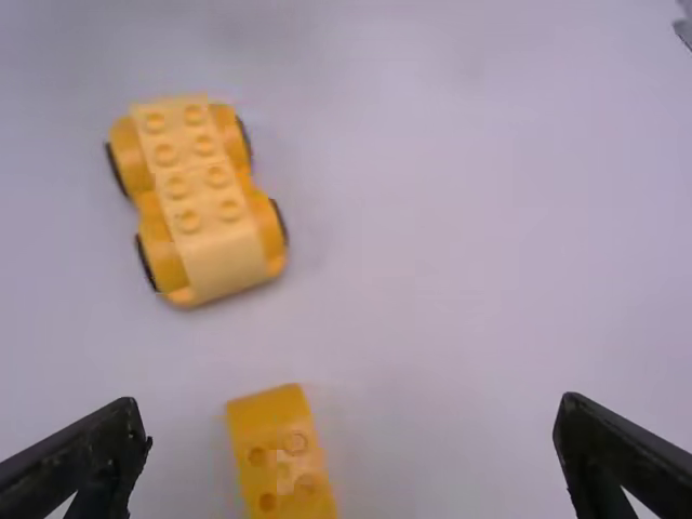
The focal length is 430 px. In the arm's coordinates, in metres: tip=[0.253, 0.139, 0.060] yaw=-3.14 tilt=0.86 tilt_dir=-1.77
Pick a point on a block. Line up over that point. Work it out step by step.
Block: at (279, 454)
Going straight down, the gripper lands at: (307, 427)
Gap right in the picture ≈ -0.010 m
Gap up in the picture ≈ -0.010 m
Picture right, in the arm's axes = (cos(yaw), sin(yaw)) = (cos(-3.14), sin(-3.14)) = (-1.000, -0.002)
Picture up, in the arm's axes = (-sin(yaw), cos(yaw)) = (0.002, -1.000)
Move = gap right · picture right + gap up · picture up = -0.010 · (-1.000, -0.002) + (-0.010) · (0.002, -1.000) = (0.010, 0.010) m
New position = tip + move = (0.253, 0.139) + (0.010, 0.010) = (0.263, 0.149) m
Length of the move = √(0.010² + 0.010²) = 0.014 m
Already lined up (within 0.02 m)? 0.014 < 0.02, so yes
